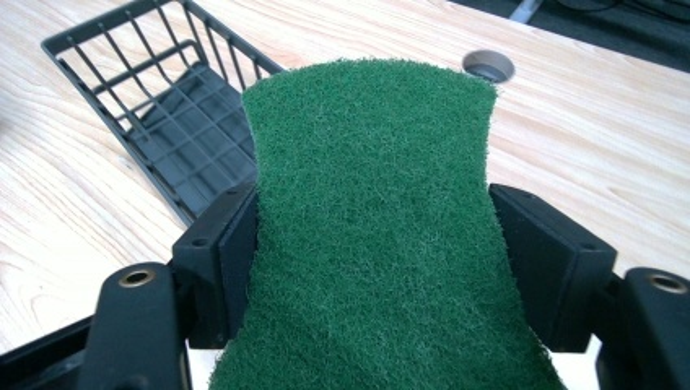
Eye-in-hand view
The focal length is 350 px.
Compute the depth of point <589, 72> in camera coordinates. Estimated at 13.1 in.
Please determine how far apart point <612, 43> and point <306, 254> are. They're about 66.3 in apart.
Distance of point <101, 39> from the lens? Somewhere near 14.9 in.
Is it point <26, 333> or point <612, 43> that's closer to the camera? Pretty sure it's point <26, 333>.
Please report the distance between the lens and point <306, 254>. It's roughly 3.3 in from the lens.
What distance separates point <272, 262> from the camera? 3.4 in or so.
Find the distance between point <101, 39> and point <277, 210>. About 16.3 in, straight-line.
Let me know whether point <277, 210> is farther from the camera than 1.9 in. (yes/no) Yes
